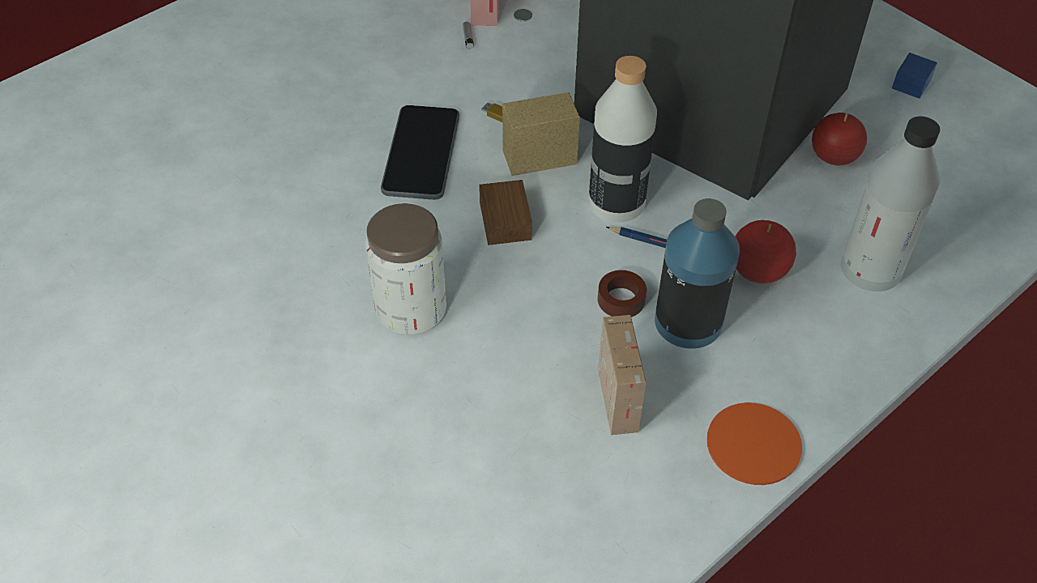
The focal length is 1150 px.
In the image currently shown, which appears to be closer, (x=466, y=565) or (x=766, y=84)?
(x=466, y=565)

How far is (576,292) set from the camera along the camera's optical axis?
1215 mm

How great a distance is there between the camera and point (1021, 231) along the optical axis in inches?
50.16

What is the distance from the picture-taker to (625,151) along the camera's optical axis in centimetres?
119.5

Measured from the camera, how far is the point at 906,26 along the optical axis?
150.5 centimetres

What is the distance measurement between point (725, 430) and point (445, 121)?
0.515 m

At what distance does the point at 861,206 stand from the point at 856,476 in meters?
1.005

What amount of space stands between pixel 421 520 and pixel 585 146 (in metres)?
0.519

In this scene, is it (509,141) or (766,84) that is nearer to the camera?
(766,84)

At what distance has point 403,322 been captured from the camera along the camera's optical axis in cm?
115.6

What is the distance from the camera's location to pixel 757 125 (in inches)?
48.08

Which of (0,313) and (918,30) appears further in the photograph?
(918,30)

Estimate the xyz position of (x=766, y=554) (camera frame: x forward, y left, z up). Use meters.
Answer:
(1.949, -0.419, -0.445)

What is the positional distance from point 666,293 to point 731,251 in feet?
0.270

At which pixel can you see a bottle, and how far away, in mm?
(893, 209), 1125 mm

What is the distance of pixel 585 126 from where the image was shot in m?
1.379

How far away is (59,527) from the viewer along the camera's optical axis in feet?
3.403

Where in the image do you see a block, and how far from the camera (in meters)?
(914, 75), 1.397 meters

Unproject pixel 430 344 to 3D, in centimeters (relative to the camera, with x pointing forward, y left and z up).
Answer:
(117.0, 8.9, -5.4)
